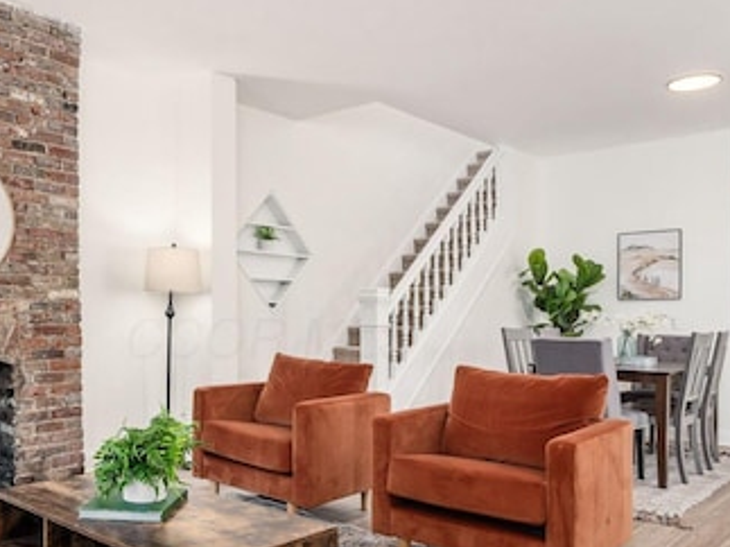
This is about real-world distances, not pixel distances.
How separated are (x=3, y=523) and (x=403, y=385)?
3.80 metres

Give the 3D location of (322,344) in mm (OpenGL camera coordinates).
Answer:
(-390, -622, -6271)

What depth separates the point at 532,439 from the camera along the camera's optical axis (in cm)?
307

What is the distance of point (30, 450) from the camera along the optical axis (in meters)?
3.93

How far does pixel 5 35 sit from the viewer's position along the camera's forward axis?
3.94m

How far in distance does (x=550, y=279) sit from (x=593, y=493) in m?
4.92

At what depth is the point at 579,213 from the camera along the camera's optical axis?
7.72m

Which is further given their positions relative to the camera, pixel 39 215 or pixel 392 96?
pixel 392 96

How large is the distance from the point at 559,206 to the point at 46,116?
5.33 m

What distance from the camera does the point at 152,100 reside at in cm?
504

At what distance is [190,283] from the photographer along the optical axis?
4.65 m

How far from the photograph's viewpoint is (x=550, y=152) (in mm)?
7695

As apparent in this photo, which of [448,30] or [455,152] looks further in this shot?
[455,152]

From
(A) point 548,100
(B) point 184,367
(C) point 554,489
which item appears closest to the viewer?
(C) point 554,489

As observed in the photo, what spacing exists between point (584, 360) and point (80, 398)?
9.91 ft

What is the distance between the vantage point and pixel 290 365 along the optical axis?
422cm

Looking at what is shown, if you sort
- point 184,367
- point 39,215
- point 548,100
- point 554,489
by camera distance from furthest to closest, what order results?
point 548,100, point 184,367, point 39,215, point 554,489

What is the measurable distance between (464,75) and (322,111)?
1.29m

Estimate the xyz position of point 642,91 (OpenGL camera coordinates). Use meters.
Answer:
(1.95, 1.28, -5.69)

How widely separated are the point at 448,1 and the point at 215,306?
7.62ft

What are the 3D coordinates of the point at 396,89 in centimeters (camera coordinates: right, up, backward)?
(20, 131, -548)

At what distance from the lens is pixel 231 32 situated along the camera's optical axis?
4325 millimetres

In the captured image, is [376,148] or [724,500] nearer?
[724,500]
